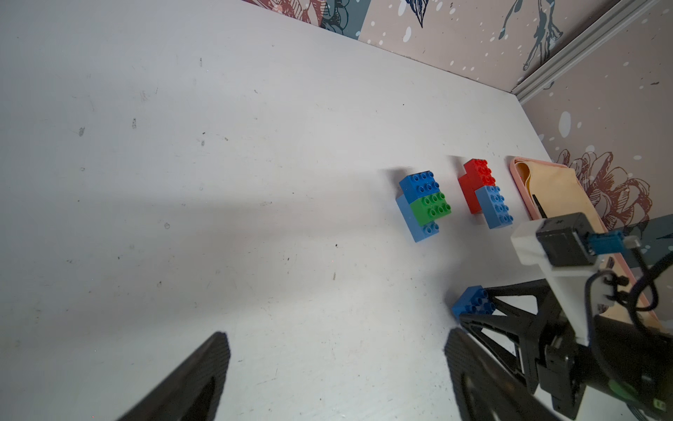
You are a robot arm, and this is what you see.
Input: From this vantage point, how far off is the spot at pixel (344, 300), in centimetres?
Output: 25.5
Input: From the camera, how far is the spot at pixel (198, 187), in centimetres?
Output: 24.0
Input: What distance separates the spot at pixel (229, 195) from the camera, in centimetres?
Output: 24.9
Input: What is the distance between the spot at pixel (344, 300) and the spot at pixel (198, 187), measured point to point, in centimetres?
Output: 18.8
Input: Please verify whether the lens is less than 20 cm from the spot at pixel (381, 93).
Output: no
